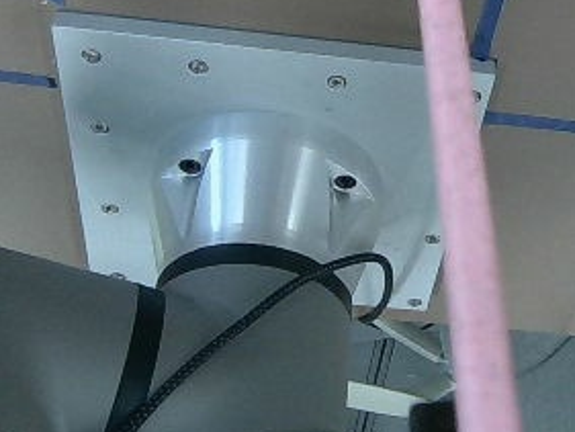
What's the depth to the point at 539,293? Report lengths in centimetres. roughly 71.4 cm
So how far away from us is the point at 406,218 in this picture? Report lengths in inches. roughly 25.0 in
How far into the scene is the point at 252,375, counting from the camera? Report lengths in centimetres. roughly 49.6 cm
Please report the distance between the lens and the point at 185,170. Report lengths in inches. roughly 23.4 in
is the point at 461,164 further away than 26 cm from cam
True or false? false
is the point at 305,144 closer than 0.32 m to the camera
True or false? false
